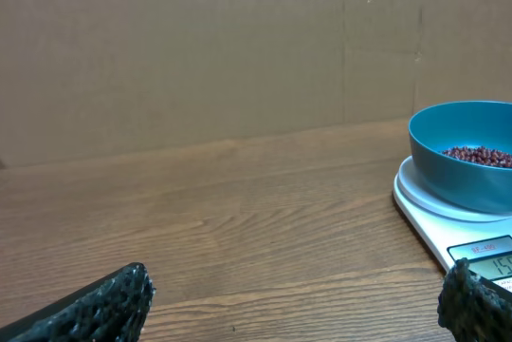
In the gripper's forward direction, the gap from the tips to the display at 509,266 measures 13.6 cm.
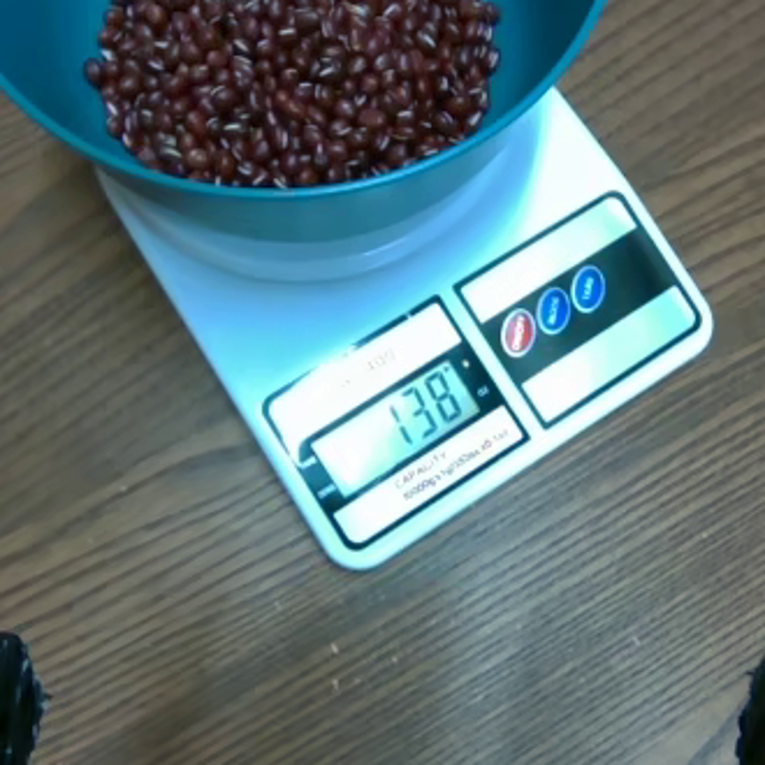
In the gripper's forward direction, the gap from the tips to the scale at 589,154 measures 19.9 cm.
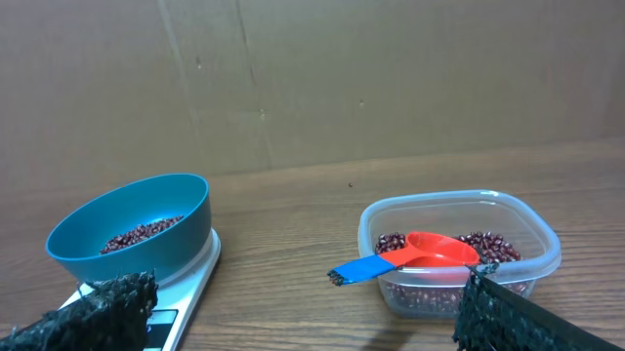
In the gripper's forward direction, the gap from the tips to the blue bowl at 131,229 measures 27.2 cm.
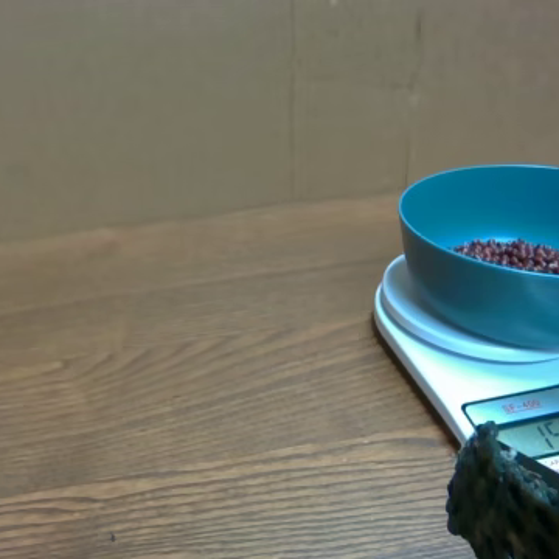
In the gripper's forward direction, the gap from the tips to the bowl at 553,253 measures 26.3 cm.
